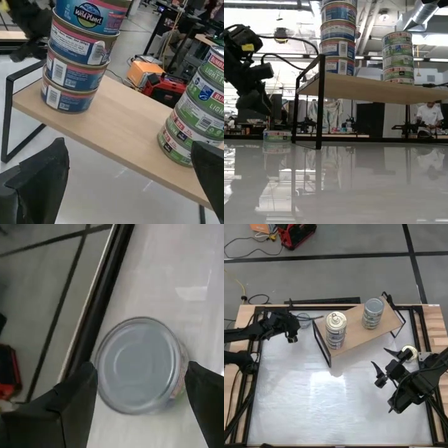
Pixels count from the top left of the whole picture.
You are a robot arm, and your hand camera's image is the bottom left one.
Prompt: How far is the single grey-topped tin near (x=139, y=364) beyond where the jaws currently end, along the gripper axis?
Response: Along where the gripper points, the separation between its tips and the single grey-topped tin near (x=139, y=364) is 5.8 centimeters.

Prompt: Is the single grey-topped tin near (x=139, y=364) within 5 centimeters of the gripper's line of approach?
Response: Yes

